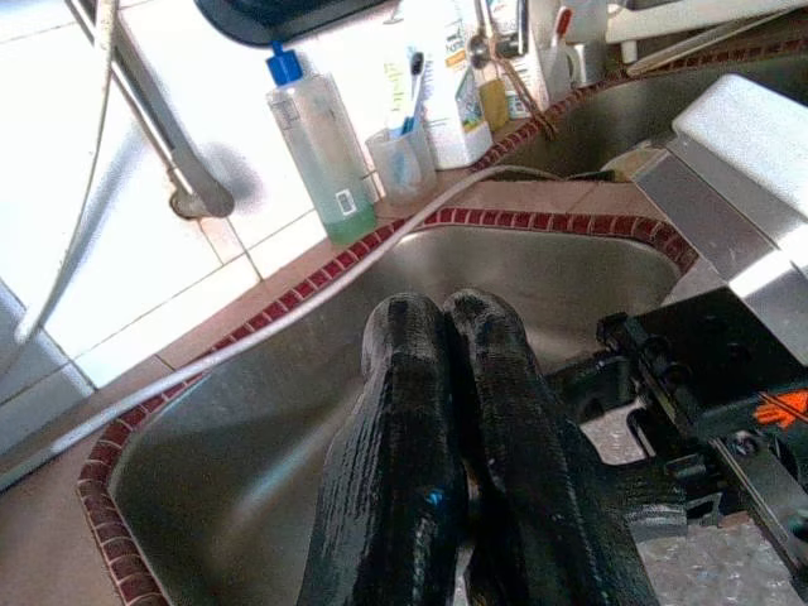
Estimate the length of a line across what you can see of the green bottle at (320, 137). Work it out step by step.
Physical size ≈ 20.0 cm
Edges: (282, 51), (364, 233)
Size in pixels = √((364 − 282)² + (233 − 51)²) = 200 px
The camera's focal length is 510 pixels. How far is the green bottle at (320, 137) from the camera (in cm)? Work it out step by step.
Depth = focal length × physical size ÷ size in pixels = 510 × 20.0 ÷ 200 = 51.0 cm
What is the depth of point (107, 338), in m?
0.46
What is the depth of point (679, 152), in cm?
10.8
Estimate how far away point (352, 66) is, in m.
0.61
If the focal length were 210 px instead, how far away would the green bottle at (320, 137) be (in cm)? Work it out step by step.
Depth = focal length × physical size ÷ size in pixels = 210 × 20.0 ÷ 200 = 21.0 cm
